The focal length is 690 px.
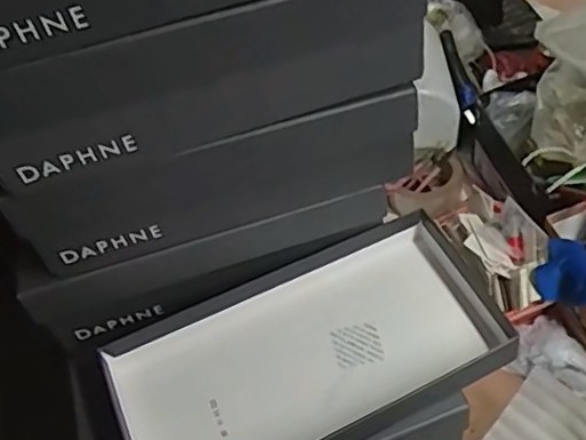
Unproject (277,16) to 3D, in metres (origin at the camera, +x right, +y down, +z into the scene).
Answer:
(-0.009, -0.127, 0.446)

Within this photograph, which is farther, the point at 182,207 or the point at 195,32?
the point at 182,207

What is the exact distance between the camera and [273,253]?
60.2cm

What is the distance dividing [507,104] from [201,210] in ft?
1.684

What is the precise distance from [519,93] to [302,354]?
0.501 m

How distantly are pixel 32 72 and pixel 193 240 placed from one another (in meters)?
0.192

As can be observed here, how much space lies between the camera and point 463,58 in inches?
41.67

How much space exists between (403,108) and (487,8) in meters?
0.651

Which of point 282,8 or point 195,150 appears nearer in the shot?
point 282,8

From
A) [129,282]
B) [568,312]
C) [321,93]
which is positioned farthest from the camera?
[568,312]

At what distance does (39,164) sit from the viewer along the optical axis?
46.5cm

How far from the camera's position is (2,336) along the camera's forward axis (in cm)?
142.9

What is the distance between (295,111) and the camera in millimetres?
501

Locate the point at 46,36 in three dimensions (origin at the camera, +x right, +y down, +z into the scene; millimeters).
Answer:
(-131, -99, 407)

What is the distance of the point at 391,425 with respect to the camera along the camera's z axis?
527mm

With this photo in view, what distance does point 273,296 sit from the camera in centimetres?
61.6

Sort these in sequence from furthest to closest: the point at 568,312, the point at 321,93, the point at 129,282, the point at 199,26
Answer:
1. the point at 568,312
2. the point at 129,282
3. the point at 321,93
4. the point at 199,26

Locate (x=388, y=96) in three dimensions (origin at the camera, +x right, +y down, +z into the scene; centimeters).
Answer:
(7.2, -9.2, 51.3)

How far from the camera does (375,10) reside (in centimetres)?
46.4

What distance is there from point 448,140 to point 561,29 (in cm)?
21.3

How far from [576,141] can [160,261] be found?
47.9cm

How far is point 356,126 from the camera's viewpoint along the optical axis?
0.520 m

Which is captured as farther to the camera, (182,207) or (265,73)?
(182,207)
